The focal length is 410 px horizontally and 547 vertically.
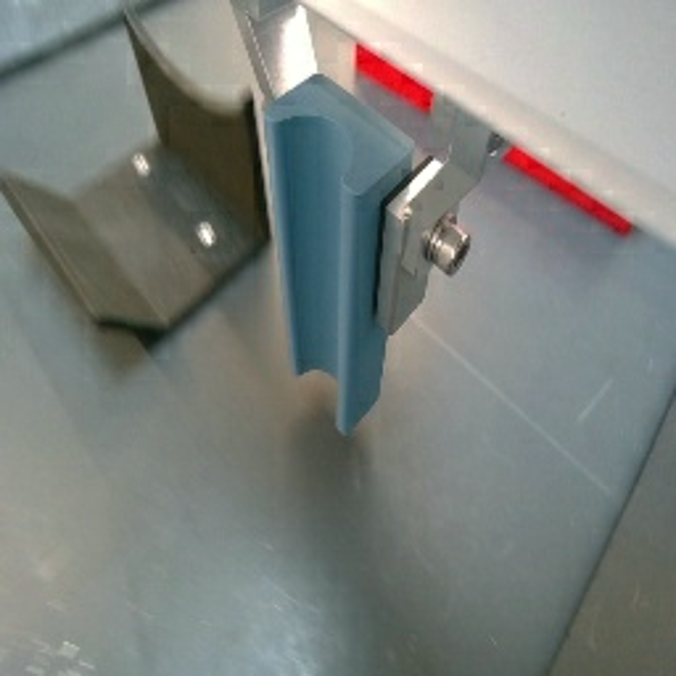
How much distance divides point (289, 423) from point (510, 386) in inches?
4.47

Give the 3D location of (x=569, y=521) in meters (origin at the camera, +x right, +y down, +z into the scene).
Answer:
(0.105, 0.060, 0.179)

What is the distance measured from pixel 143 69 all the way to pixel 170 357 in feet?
0.489

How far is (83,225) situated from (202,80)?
0.154 m

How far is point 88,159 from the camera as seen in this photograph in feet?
0.989

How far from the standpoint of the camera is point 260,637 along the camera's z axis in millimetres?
161

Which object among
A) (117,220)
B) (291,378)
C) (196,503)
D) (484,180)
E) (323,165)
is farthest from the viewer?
(484,180)

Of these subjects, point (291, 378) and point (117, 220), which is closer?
point (291, 378)

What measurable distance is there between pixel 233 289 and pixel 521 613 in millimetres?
187

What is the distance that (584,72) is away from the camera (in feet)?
0.196

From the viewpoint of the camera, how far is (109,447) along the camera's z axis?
0.651 feet

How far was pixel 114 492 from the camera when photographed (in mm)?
188

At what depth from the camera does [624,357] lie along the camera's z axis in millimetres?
216

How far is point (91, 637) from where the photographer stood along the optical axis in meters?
0.161

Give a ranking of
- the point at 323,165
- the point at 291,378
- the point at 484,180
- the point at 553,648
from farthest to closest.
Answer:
the point at 484,180 > the point at 291,378 > the point at 553,648 > the point at 323,165

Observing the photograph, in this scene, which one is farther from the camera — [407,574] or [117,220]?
[117,220]

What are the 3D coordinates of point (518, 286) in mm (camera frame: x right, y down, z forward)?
(110, -23, 240)

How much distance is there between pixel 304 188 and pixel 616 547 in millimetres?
161

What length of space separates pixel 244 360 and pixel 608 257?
0.223 meters

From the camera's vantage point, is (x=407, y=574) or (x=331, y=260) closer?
(x=331, y=260)

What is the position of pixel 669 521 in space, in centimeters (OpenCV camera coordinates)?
(13.2, 5.4, 15.9)

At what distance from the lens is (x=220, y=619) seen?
16.4 centimetres

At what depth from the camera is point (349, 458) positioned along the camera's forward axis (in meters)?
0.194
